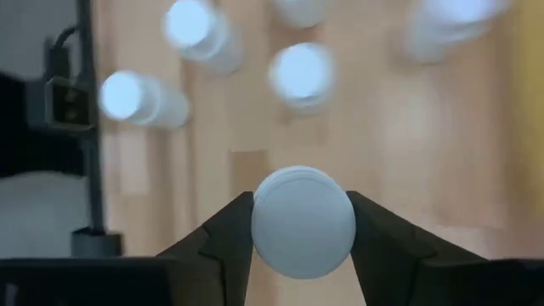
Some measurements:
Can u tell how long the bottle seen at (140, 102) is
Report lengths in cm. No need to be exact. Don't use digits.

Seven centimetres.

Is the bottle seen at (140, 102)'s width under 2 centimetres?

Nope.

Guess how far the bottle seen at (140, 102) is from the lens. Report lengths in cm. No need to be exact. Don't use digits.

Twenty centimetres.

